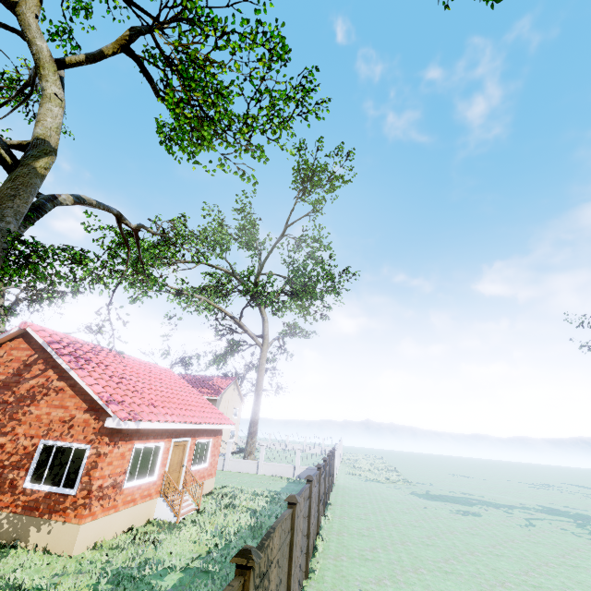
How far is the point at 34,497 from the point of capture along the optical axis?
31.1 ft

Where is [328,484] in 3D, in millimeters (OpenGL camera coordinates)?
(1969, -11343, -17750)

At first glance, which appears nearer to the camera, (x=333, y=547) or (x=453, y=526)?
(x=333, y=547)

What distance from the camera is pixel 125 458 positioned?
10.7 m

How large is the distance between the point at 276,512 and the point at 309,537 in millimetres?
6240

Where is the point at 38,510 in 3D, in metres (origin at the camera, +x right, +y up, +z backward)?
(-8.08, -6.75, -9.29)

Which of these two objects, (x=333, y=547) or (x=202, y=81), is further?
(x=202, y=81)

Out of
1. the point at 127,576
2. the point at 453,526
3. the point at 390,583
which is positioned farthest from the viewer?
the point at 453,526

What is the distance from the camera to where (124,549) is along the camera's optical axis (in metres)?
9.34

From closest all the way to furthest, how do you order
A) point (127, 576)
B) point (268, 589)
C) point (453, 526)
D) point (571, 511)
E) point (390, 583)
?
point (268, 589), point (127, 576), point (390, 583), point (453, 526), point (571, 511)

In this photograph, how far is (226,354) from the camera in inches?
1512

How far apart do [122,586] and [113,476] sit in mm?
3704

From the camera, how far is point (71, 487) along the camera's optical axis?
31.0 ft

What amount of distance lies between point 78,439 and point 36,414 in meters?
2.13

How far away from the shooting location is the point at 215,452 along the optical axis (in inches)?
705

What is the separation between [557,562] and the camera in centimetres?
1125

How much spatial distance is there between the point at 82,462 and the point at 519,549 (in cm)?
1725

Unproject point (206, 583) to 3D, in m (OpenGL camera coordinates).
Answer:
(-2.38, -7.67, -7.88)

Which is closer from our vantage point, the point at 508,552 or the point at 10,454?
the point at 10,454

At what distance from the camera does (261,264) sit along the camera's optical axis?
36.0 metres

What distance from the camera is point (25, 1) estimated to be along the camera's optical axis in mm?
8805

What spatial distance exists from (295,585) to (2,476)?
33.7ft

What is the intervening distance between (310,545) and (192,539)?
412 centimetres
